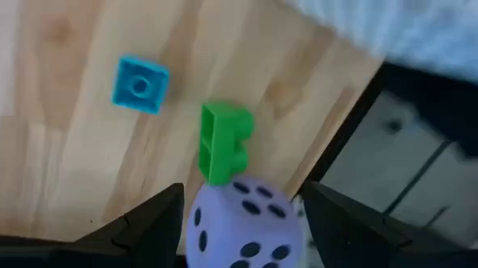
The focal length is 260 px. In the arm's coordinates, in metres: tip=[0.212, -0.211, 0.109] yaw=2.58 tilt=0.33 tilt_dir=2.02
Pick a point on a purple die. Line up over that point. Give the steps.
Purple die: at (241, 236)
Spot straight below the gripper: (194, 99)
Gap right in the image ≈ 0.015 m
Gap up in the image ≈ -0.078 m
Image right, in the arm's axes = (cos(yaw), sin(yaw)) = (cos(2.58), sin(2.58)) = (-0.846, 0.533)
Image up, in the arm's axes = (-sin(yaw), cos(yaw)) = (-0.533, -0.846)
Move = gap right × image right + gap up × image up = 0.015 × (-0.846, 0.533) + (-0.078) × (-0.533, -0.846) = (0.029, 0.074) m
Target = tip + move = (0.212, -0.211) + (0.029, 0.074) = (0.241, -0.137) m
Distance to move = √(0.029² + 0.074²) = 0.079 m
Lined up already (within 0.02 m)? 0.079 ≥ 0.02, so no
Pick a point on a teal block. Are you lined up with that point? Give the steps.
Teal block: at (141, 83)
Spot straight below the gripper: (194, 99)
Gap right in the image ≈ -0.039 m
Gap up in the image ≈ 0.022 m
Image right, in the arm's axes = (cos(yaw), sin(yaw)) = (cos(2.58), sin(2.58)) = (-0.846, 0.533)
Image up, in the arm's axes = (-sin(yaw), cos(yaw)) = (-0.533, -0.846)
Move = gap right × image right + gap up × image up = -0.039 × (-0.846, 0.533) + 0.022 × (-0.533, -0.846) = (0.021, -0.039) m
Target = tip + move = (0.212, -0.211) + (0.021, -0.039) = (0.233, -0.250) m
Distance to move = √(0.021² + (-0.039)²) = 0.044 m
Lined up (within 0.02 m)? 0.044 ≥ 0.02, so no
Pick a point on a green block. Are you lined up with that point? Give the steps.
Green block: at (222, 143)
Spot straight below the gripper: (194, 99)
Gap right in the image ≈ 0.014 m
Gap up in the image ≈ -0.026 m
Image right, in the arm's axes = (cos(yaw), sin(yaw)) = (cos(2.58), sin(2.58)) = (-0.846, 0.533)
Image up, in the arm's axes = (-sin(yaw), cos(yaw)) = (-0.533, -0.846)
Move = gap right × image right + gap up × image up = 0.014 × (-0.846, 0.533) + (-0.026) × (-0.533, -0.846) = (0.002, 0.029) m
Target = tip + move = (0.212, -0.211) + (0.002, 0.029) = (0.214, -0.182) m
Distance to move = √(0.002² + 0.029²) = 0.029 m
Lined up (within 0.02 m)? 0.029 ≥ 0.02, so no
